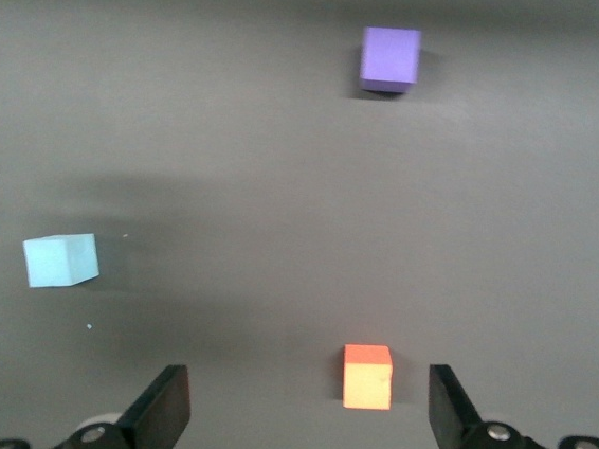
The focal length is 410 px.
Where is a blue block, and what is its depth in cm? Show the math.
Position in the image: (61, 261)
Opposite edges: (58, 235), (64, 286)
Span in the image = sqrt((64 - 58)**2 + (286 - 235)**2) = 51 px
Actual span ~ 7.0 cm
Depth = focal length * actual span / span in the image = 410 * 7.0 / 51 = 56.3 cm
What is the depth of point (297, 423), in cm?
61.1
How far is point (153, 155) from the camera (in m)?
0.569
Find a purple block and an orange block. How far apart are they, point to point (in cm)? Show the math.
Purple block: pixel (391, 58), depth ~ 48.6 cm
Orange block: pixel (367, 376), depth ~ 53.4 cm
Difference across the image ~ 39.5 cm
Depth difference = 53.4 - 48.6 = 4.8 cm
Distance = sqrt(difference across the image**2 + depth difference**2) = sqrt(39.5**2 + 4.8**2) = 39.8 cm
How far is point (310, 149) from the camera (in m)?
0.558
